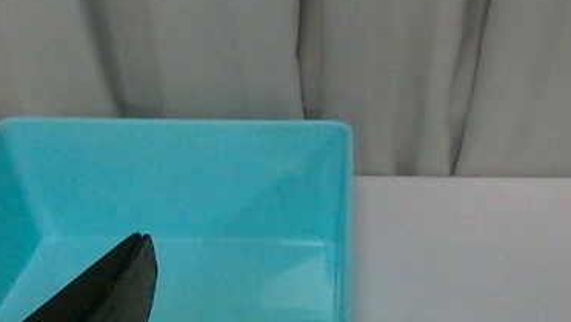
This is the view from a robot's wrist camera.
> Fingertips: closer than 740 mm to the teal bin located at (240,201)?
yes
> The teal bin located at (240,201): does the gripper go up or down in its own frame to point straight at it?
down
